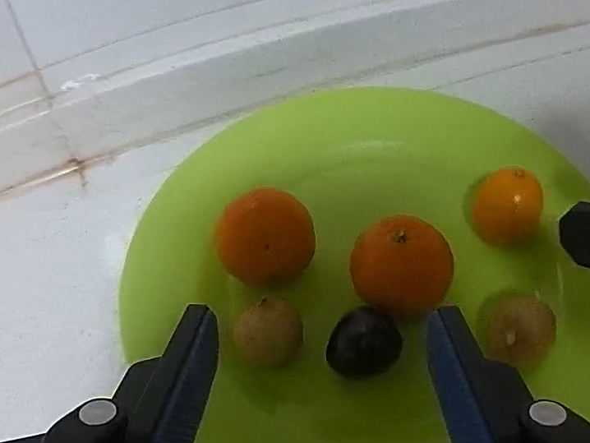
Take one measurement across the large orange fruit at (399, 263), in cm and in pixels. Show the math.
Actual size: about 3.9 cm
Endpoints: (354, 244), (449, 284)
Size in pixels = sqrt((449 - 354)^2 + (284 - 244)^2) = 103 px
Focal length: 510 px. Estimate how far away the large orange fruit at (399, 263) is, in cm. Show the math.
Distance = focal length * actual size / size in pixels = 510 * 3.9 / 103 = 19.3 cm
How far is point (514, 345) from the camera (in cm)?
16.5
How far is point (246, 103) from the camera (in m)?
0.294
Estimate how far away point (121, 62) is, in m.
0.257
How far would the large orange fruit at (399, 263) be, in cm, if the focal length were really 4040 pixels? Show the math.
Distance = focal length * actual size / size in pixels = 4040 * 3.9 / 103 = 153.0 cm
